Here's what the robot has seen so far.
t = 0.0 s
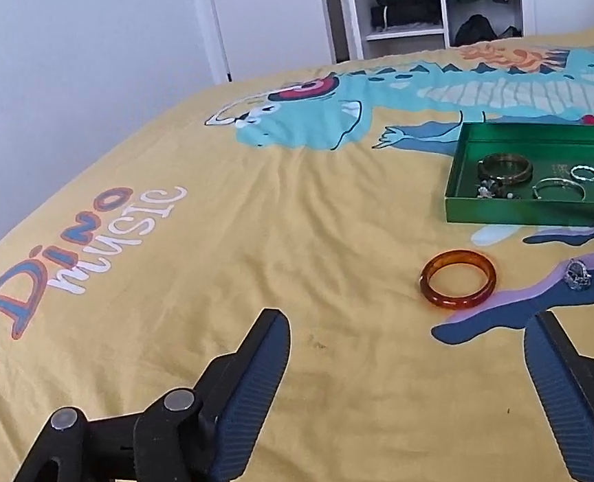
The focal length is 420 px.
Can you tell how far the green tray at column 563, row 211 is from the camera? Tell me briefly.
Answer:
Roughly 39.2 centimetres.
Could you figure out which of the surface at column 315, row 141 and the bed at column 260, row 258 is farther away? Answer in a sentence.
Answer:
The surface at column 315, row 141 lies farther out.
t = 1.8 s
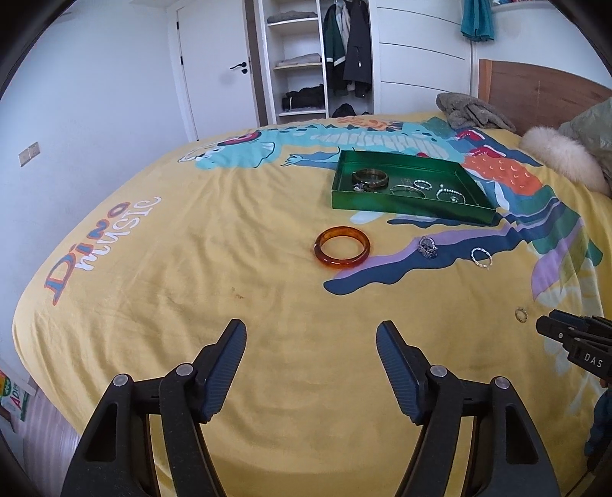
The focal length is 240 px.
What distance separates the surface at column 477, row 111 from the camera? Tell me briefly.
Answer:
60.1 centimetres or so.
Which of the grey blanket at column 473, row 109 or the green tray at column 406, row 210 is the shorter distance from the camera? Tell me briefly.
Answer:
Looks like the green tray.
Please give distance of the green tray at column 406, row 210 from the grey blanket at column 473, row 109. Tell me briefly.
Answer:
roughly 74.1 centimetres
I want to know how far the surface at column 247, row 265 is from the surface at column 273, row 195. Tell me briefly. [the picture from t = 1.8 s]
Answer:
About 18.4 centimetres, straight-line.
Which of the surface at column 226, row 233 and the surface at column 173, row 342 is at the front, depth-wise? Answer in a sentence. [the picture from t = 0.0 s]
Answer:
The surface at column 173, row 342 is in front.
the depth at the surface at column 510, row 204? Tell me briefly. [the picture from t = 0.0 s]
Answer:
41.7 centimetres, roughly.
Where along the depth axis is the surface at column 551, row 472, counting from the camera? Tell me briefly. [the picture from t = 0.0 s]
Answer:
22.1 centimetres or so.
